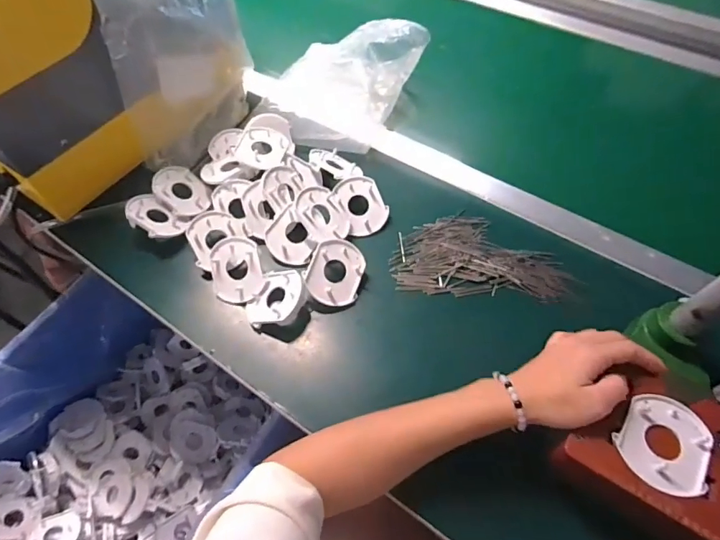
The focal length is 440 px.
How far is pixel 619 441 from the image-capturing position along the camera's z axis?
344 mm

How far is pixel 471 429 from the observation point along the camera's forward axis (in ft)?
1.169

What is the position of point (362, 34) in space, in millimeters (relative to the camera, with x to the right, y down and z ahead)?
(3, -342, 640)

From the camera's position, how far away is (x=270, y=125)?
563 mm

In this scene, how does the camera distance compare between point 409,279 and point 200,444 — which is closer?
point 409,279

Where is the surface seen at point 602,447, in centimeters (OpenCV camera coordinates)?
(18.1, 13.3, 34.0)

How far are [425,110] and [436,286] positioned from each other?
5.038ft

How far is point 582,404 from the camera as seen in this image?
33.4 centimetres

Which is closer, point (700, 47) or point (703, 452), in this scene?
point (703, 452)

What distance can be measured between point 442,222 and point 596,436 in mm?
277

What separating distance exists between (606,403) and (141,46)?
53.5 centimetres

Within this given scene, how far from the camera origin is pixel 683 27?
0.854m

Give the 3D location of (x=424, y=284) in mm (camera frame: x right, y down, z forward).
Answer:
(70, 16, 490)

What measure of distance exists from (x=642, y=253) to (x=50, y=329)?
2.689 ft

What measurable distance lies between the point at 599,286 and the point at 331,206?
32.2 centimetres

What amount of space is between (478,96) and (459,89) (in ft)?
0.314

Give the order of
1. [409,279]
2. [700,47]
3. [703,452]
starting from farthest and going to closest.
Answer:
[700,47] → [409,279] → [703,452]

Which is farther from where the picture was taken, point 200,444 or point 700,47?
point 700,47

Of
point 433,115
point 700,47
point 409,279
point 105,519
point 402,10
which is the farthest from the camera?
point 433,115

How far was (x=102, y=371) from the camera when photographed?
2.494 feet

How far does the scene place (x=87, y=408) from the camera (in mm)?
760

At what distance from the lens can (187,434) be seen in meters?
0.710

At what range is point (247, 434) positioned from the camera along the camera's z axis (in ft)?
2.203
